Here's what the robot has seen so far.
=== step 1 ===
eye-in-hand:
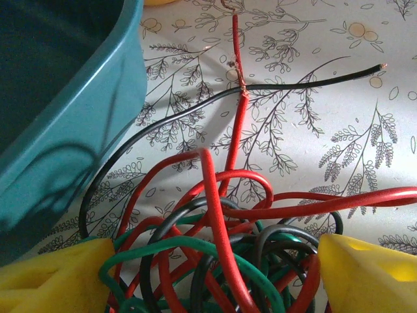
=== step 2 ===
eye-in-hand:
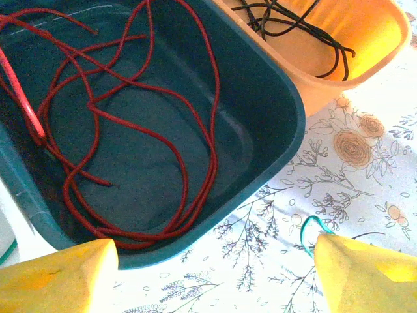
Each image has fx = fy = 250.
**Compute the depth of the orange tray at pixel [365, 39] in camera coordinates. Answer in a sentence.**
Along the camera's viewing axis, the orange tray at pixel [365, 39] is 10.1 inches out.

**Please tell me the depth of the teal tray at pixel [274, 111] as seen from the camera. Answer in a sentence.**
From the viewpoint of this photo, the teal tray at pixel [274, 111] is 7.0 inches away.

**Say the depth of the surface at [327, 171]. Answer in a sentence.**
The distance from the camera to the surface at [327, 171] is 8.8 inches.

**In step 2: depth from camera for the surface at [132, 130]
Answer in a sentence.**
The surface at [132, 130] is at a depth of 7.9 inches.

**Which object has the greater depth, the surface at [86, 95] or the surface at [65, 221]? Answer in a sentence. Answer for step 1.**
In terms of distance to the camera, between the surface at [86, 95] and the surface at [65, 221] the larger belongs to the surface at [65, 221].

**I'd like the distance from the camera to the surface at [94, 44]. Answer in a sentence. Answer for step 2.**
Seen from the camera, the surface at [94, 44] lies at a depth of 8.8 inches.

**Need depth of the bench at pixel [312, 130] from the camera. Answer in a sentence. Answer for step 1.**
The image puts the bench at pixel [312, 130] at a depth of 5.7 inches.

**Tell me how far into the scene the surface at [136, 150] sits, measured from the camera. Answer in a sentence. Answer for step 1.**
The surface at [136, 150] appears at a camera distance of 5.5 inches.

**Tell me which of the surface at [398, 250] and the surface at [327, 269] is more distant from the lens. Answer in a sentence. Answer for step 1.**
Comparing how far the surface at [398, 250] and the surface at [327, 269] are from the camera, the farther is the surface at [398, 250].

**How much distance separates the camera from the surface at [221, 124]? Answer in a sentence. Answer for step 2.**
Relative to the camera, the surface at [221, 124] sits at a depth of 8.5 inches.

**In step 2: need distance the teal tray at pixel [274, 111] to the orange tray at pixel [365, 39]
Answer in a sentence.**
Going straight from the teal tray at pixel [274, 111] to the orange tray at pixel [365, 39] covers 6.4 inches.

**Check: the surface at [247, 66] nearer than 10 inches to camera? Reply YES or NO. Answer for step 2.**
YES

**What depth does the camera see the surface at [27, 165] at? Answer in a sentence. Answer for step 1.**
The depth at the surface at [27, 165] is 3.1 inches.

